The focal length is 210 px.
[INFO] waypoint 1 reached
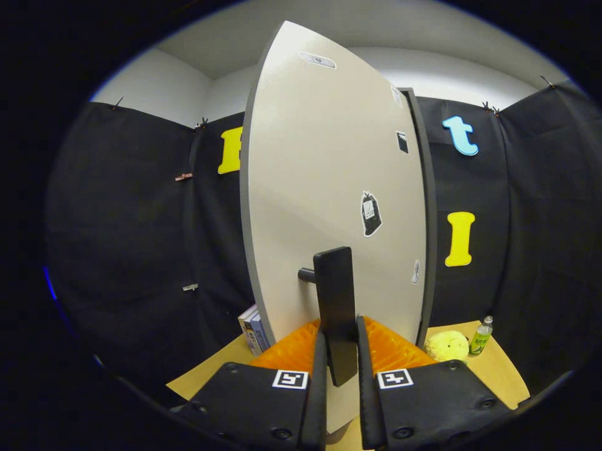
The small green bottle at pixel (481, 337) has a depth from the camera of 14.5 inches.
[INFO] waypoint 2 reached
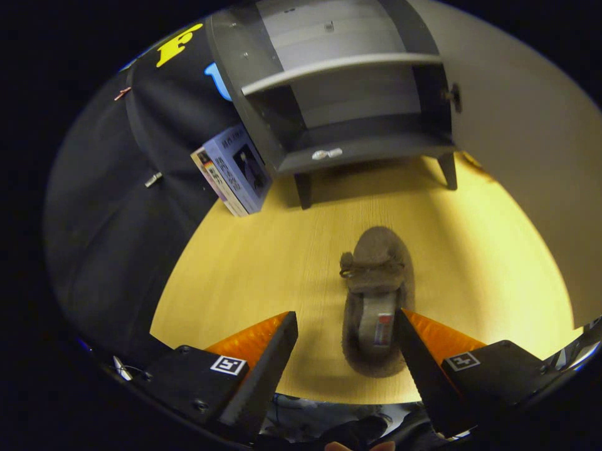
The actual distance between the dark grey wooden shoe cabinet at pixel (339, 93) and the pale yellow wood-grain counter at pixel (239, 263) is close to 21.0 inches.
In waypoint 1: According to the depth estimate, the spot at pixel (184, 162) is 41.9 inches from the camera.
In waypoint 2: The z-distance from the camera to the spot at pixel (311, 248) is 14.5 inches.
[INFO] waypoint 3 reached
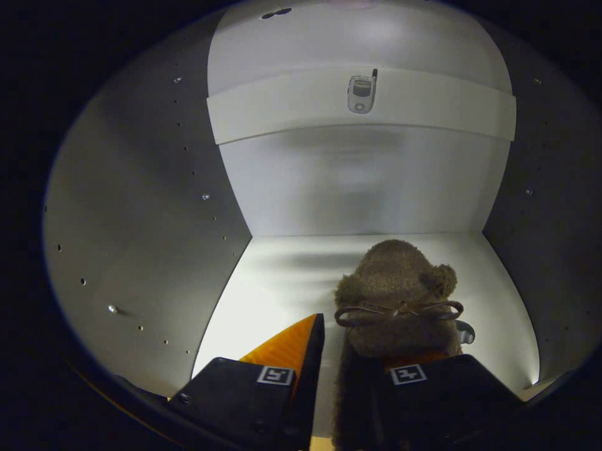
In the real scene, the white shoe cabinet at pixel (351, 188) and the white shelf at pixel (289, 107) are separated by 4.9 inches, point to point.
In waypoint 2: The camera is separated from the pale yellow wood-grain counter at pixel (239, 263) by 16.6 inches.
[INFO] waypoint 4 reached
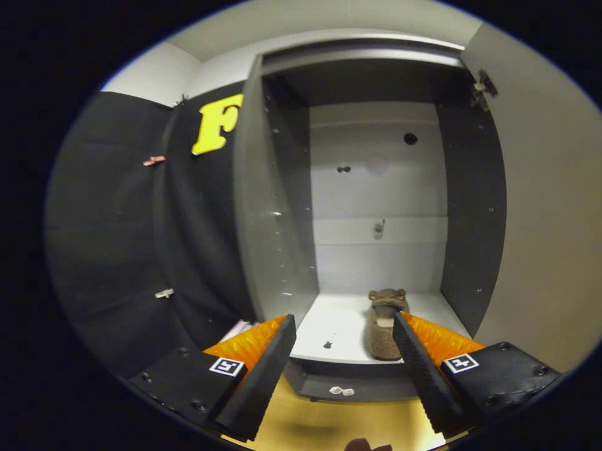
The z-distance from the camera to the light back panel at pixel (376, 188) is 19.4 inches.
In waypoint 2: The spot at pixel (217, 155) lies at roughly 16.3 inches from the camera.
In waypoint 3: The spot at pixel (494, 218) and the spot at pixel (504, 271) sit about 3.3 inches from each other.
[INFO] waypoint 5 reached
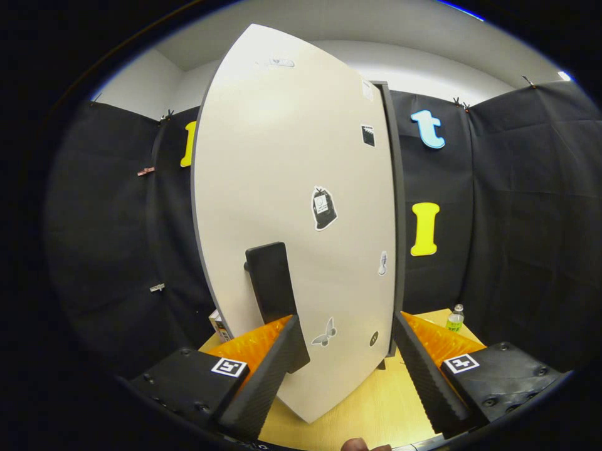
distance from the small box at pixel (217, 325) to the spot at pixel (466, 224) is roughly 49.1 inches
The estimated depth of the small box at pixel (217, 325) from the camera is 21.8 inches.
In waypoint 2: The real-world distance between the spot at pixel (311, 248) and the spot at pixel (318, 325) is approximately 6.3 inches.
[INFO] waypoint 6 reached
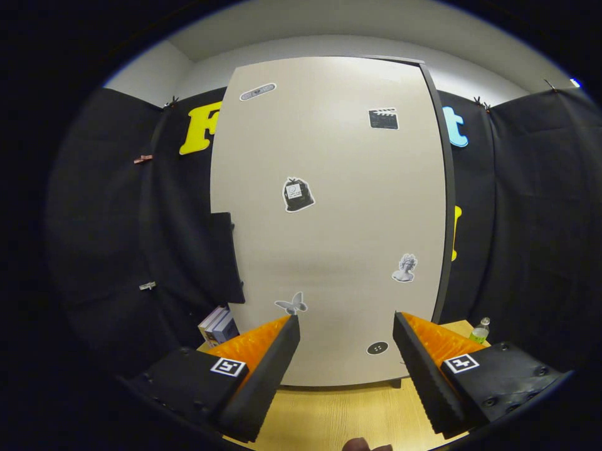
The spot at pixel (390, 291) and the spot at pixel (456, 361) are 9.1 inches apart.
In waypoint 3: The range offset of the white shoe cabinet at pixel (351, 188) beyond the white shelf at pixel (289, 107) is 1.6 inches.
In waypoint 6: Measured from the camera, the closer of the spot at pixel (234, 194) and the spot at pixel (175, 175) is the spot at pixel (234, 194).
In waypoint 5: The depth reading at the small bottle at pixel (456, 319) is 18.4 inches.
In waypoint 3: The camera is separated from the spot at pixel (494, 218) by 6.9 inches.
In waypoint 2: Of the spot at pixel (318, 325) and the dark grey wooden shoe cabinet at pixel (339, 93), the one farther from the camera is the dark grey wooden shoe cabinet at pixel (339, 93).
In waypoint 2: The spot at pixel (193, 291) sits 16.6 inches from the camera.
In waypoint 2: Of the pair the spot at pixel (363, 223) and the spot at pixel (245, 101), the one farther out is the spot at pixel (363, 223).
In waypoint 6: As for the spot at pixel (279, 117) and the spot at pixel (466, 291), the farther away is the spot at pixel (466, 291).
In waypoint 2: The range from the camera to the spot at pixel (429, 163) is 16.7 inches.
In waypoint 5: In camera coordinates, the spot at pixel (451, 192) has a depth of 33.0 inches.
